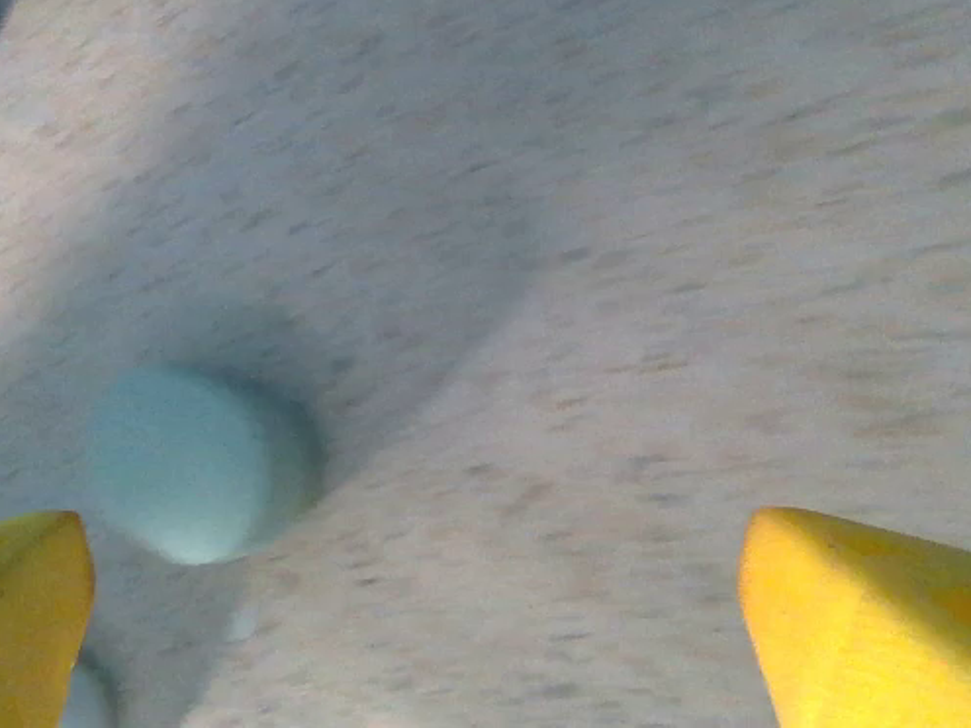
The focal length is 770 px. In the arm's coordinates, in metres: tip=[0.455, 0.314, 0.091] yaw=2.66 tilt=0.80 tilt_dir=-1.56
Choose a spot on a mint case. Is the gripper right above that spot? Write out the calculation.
Mint case: at (194, 464)
Going straight down, the gripper lands at: (572, 504)
Gap right in the picture ~ -0.080 m
Gap up in the picture ~ 0.009 m
Picture right, in the arm's axes = (cos(yaw), sin(yaw)) = (cos(2.66), sin(2.66)) = (-0.886, 0.463)
Picture up, in the arm's axes = (-sin(yaw), cos(yaw)) = (-0.463, -0.886)
Move = gap right * picture right + gap up * picture up = -0.080 * (-0.886, 0.463) + 0.009 * (-0.463, -0.886) = (0.067, -0.045) m
New position = tip + move = (0.455, 0.314) + (0.067, -0.045) = (0.522, 0.269) m
Distance to move = sqrt(0.067**2 + (-0.045)**2) = 0.081 m
Lined up (within 0.02 m)? 0.081 >= 0.02, so no
